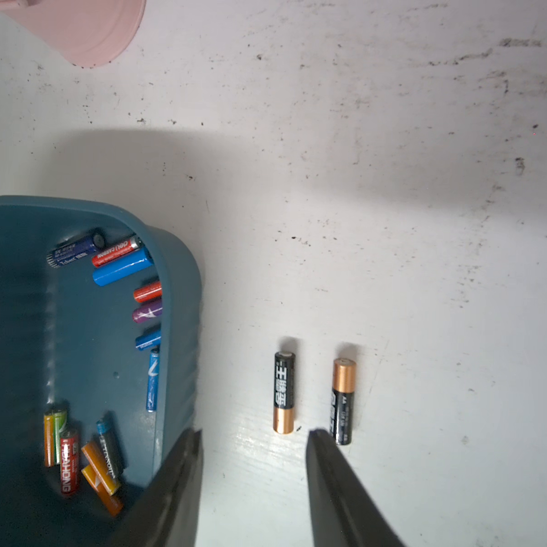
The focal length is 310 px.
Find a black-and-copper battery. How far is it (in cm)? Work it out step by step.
Location: (284, 359)
Endpoints: (283, 433), (285, 351)
Size in the image = sqrt((285 - 283)^2 + (433 - 351)^2) = 82 px
Real size ≈ 5.1 cm
Distance from the camera = focal length * real size / size in the image = 310 * 5.1 / 82 = 19.3 cm
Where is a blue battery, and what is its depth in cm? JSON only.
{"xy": [135, 260], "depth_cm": 22.3}
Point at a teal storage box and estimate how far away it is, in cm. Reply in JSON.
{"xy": [43, 331], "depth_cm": 25.8}
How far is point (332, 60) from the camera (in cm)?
19.0
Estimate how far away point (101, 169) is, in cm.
24.0
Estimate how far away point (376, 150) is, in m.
0.19
